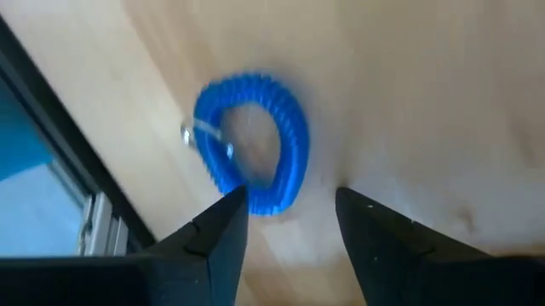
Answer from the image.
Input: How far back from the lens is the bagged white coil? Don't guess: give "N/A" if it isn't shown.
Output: N/A
